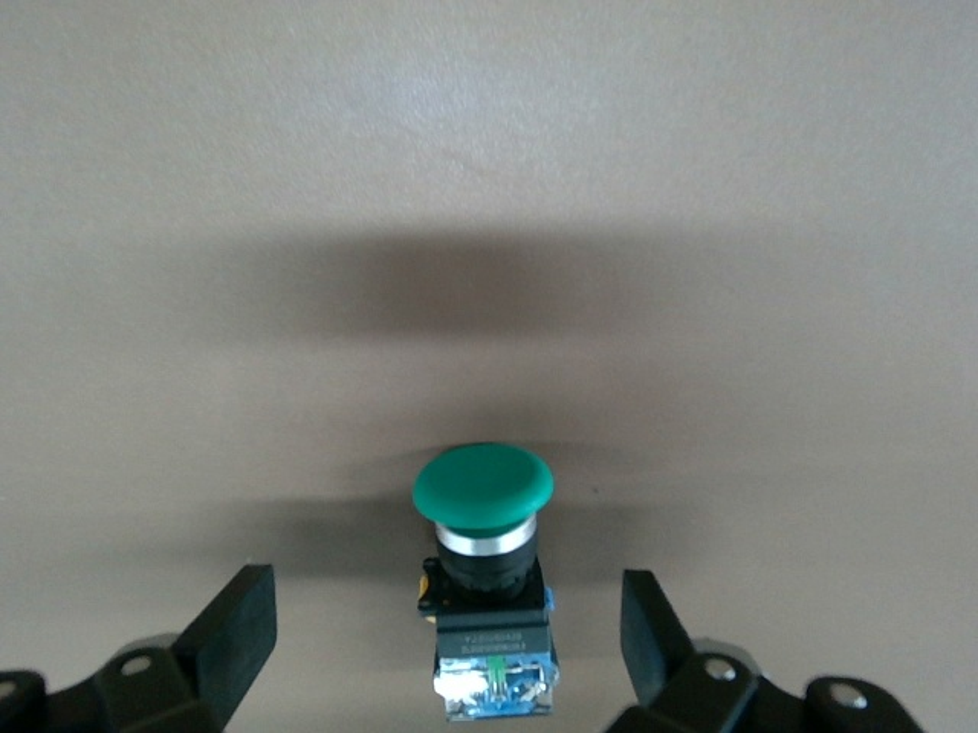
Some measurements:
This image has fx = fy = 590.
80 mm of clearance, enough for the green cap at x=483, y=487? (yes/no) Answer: Yes
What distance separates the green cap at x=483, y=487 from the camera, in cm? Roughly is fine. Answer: 16 cm
